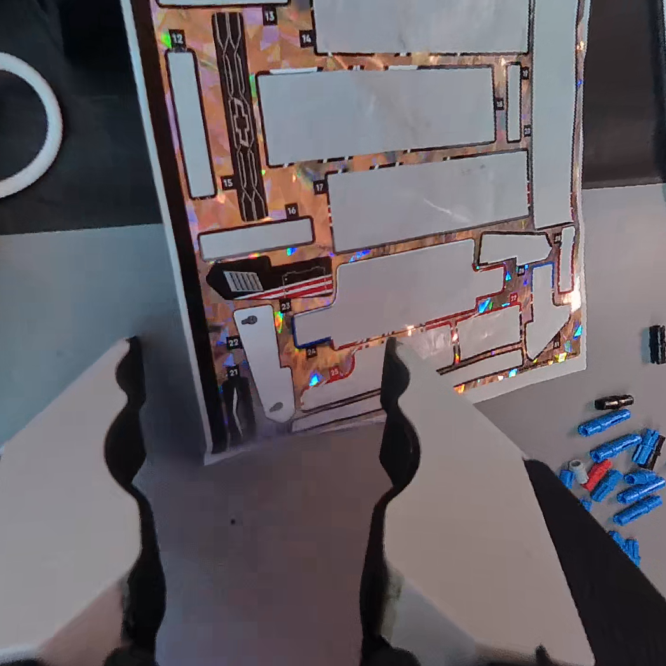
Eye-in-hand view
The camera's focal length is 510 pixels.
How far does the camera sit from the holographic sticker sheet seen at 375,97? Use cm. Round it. 16
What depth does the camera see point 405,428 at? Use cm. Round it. 10
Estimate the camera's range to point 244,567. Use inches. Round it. 7
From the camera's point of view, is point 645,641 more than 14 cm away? No
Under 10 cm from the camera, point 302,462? No
